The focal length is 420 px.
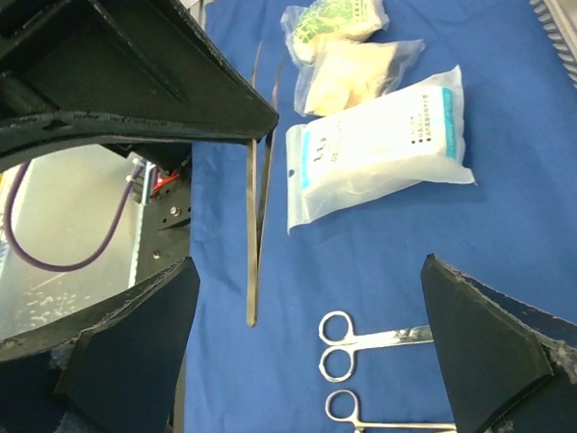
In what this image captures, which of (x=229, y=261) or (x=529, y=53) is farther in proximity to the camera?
(x=229, y=261)

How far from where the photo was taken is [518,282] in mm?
255

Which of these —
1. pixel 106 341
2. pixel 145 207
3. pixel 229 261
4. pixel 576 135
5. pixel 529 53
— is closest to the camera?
pixel 106 341

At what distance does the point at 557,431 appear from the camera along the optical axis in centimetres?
6.4

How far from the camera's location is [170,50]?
0.16 m

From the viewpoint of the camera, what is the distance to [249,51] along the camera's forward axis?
52.9 centimetres

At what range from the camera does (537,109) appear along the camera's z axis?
289 mm

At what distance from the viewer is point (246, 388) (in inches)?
13.49

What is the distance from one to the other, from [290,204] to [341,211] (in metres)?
0.04

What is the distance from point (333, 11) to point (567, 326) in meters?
0.41

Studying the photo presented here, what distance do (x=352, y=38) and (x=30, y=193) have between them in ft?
2.08

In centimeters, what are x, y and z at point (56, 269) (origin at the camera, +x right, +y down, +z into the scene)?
(-28.9, 6.6, 53.5)

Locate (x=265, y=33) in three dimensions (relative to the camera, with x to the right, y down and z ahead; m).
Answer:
(-0.029, -0.230, 0.526)

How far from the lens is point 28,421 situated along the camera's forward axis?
0.06 meters

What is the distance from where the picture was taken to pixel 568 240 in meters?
0.25

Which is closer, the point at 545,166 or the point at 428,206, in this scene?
the point at 545,166

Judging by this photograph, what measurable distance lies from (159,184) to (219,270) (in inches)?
6.87

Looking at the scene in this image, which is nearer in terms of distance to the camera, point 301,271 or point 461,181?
point 461,181

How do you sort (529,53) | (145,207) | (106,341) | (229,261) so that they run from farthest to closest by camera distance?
(145,207)
(229,261)
(529,53)
(106,341)

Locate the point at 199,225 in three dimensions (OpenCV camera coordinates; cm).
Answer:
(-9.3, 0.9, 44.6)

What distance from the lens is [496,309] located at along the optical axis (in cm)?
9.1

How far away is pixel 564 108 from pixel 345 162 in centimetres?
15.8

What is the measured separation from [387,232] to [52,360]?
28.0cm
